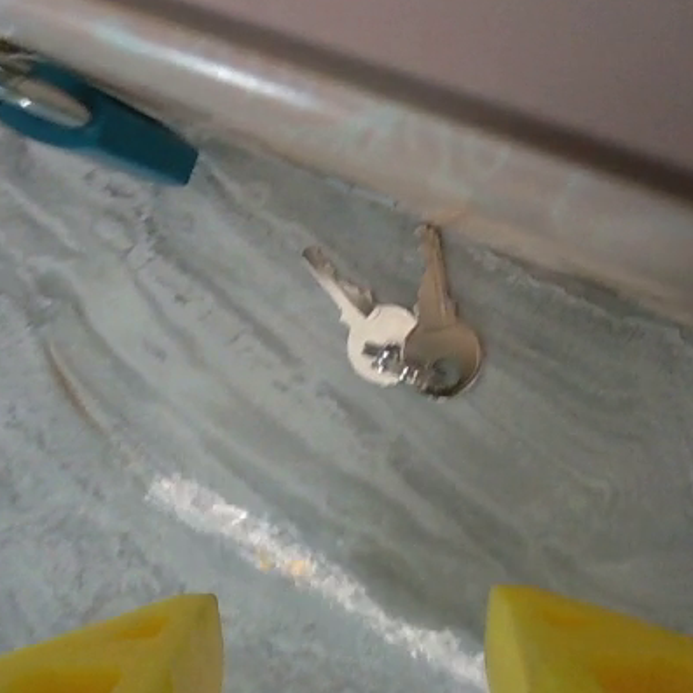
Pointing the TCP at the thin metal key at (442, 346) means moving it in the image up.
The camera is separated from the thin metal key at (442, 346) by 11.9 centimeters.
